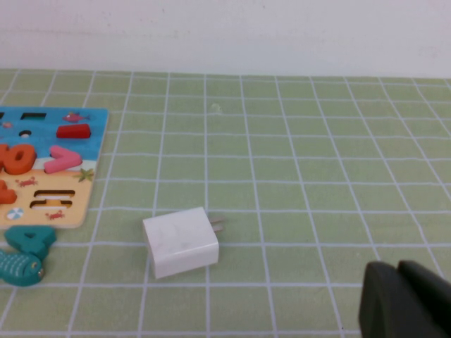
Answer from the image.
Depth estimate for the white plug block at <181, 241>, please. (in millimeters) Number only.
328

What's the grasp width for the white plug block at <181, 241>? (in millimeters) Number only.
52

